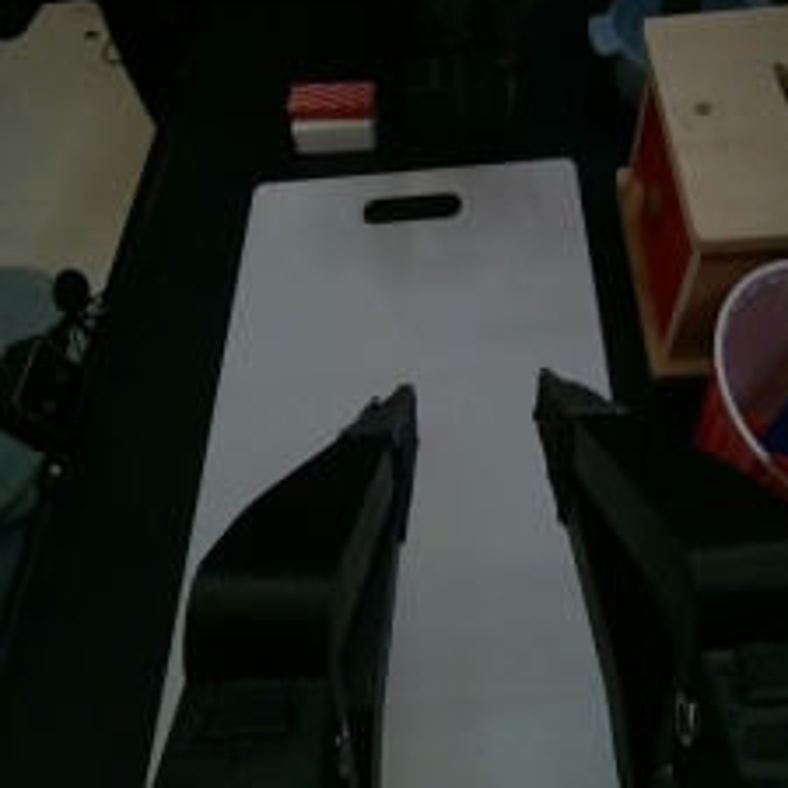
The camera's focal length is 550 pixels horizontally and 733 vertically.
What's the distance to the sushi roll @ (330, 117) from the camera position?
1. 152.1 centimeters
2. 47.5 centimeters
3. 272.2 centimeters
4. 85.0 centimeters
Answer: 2
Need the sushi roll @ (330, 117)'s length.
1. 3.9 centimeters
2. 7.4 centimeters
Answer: 2
